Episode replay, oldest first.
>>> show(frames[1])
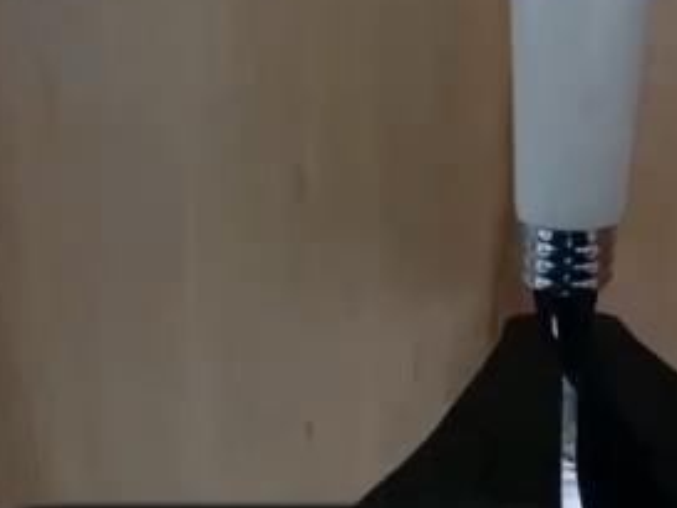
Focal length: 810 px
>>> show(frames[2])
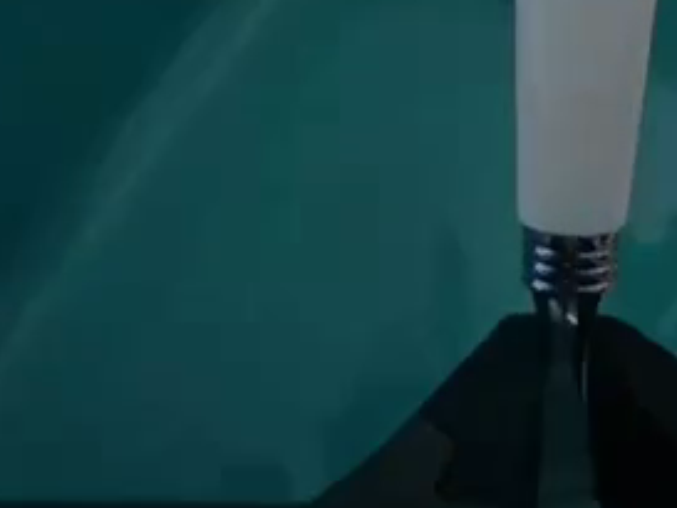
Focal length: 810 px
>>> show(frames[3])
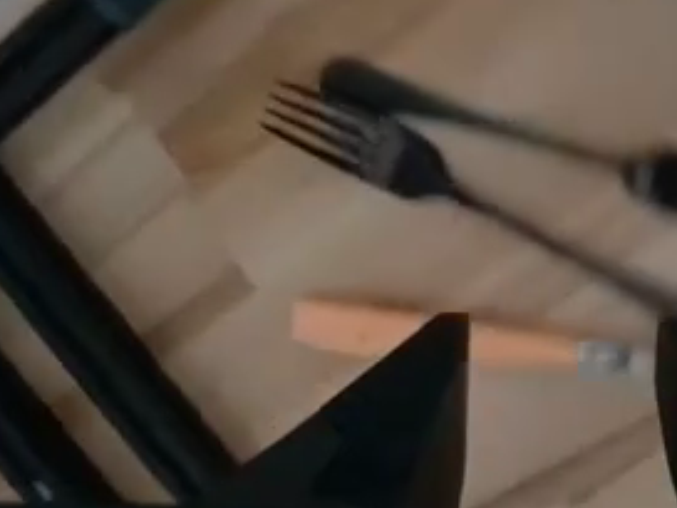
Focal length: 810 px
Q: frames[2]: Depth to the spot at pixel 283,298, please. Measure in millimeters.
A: Around 191 mm
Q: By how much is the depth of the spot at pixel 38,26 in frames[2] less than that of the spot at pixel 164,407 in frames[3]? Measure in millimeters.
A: 174 mm
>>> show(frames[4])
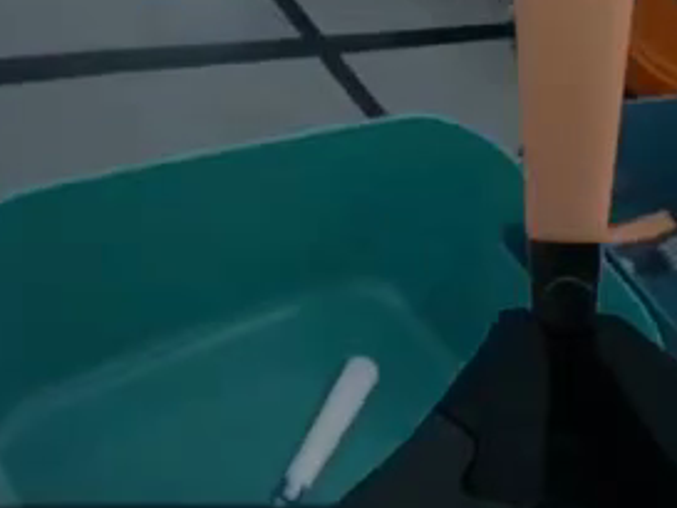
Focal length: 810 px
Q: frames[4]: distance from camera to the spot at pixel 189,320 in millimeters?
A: Around 409 mm
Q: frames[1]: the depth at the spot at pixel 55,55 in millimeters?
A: Around 117 mm
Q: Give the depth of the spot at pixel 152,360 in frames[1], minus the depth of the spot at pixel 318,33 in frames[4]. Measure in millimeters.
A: -2051 mm
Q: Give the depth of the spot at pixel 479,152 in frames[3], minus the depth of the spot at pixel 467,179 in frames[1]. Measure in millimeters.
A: 166 mm
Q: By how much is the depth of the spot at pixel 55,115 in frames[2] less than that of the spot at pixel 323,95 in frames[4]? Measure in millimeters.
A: 1839 mm
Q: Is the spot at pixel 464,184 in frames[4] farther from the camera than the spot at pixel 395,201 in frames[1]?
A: Yes
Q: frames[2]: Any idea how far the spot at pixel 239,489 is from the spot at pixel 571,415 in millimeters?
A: Around 112 mm
